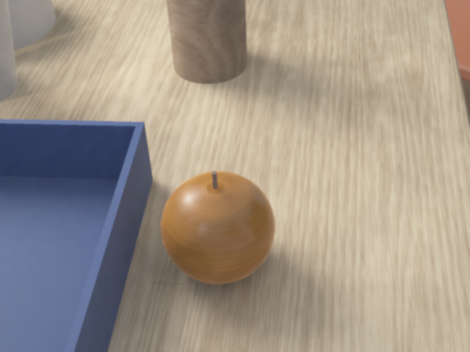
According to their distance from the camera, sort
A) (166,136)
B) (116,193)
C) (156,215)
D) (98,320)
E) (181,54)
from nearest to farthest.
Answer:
(98,320) < (116,193) < (156,215) < (166,136) < (181,54)

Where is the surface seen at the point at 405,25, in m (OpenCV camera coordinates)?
(0.142, -0.126, 0.592)

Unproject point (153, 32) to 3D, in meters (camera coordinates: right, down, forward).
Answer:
(-0.068, -0.121, 0.599)

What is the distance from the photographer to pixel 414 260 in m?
0.39

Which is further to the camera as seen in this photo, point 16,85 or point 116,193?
point 16,85

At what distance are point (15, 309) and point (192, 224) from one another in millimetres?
107

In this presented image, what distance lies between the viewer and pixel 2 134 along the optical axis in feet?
1.43

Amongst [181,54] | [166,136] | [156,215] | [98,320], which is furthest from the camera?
[181,54]

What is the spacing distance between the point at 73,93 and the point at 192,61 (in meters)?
0.09

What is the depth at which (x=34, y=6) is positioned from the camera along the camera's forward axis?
22.86 inches

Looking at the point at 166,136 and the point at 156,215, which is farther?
the point at 166,136

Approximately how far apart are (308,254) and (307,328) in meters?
0.05

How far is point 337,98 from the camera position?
0.52m

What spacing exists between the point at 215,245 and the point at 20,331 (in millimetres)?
110

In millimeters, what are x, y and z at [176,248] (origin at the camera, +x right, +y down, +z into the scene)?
(-30, 37, 359)

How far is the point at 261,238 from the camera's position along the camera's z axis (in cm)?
35.9

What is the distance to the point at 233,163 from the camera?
463mm

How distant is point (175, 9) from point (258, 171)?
0.454 feet

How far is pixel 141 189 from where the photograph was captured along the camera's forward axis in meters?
0.42

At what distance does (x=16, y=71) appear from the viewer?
0.56m

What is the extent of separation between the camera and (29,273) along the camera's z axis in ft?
1.29

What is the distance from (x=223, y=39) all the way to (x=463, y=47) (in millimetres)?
1004

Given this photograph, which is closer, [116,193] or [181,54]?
[116,193]
